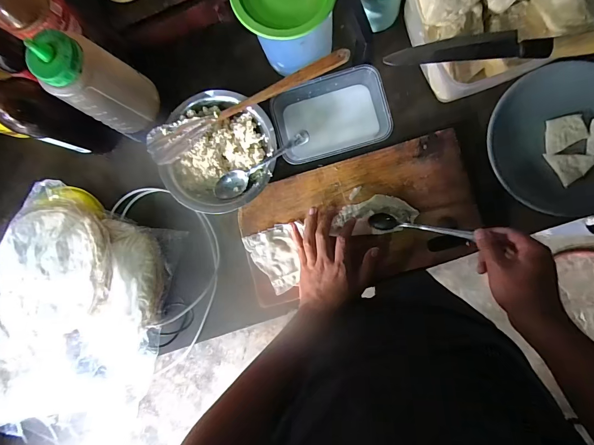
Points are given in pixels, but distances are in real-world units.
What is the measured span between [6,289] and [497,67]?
0.86 m

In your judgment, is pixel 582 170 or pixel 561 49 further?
pixel 582 170

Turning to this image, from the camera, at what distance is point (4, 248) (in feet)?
1.85

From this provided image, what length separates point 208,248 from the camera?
569 mm

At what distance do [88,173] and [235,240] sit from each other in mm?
290

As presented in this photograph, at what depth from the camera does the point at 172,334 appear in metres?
0.55

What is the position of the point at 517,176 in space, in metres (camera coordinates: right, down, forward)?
(0.329, -0.068, 0.497)

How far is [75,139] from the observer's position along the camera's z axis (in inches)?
20.69

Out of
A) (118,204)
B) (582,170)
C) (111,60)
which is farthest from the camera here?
(118,204)

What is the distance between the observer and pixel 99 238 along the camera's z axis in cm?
53.9

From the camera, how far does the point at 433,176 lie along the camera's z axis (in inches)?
20.10

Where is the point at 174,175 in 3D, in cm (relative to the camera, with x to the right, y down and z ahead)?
(-19.8, -7.7, 54.1)

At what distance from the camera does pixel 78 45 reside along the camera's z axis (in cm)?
37.4

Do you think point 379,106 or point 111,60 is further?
point 379,106

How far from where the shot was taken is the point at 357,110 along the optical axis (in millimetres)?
537

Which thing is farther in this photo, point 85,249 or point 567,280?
point 567,280

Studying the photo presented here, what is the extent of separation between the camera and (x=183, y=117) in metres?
0.52

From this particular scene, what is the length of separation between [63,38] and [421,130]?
0.48 metres

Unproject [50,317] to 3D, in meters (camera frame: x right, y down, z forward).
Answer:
(-0.402, 0.155, 0.543)

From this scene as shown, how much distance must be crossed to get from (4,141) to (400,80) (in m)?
0.68

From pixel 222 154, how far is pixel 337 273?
0.854 ft

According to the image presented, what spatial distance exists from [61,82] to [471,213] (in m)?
0.56

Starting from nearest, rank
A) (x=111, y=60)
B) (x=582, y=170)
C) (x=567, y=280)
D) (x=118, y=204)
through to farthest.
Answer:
(x=111, y=60)
(x=582, y=170)
(x=118, y=204)
(x=567, y=280)
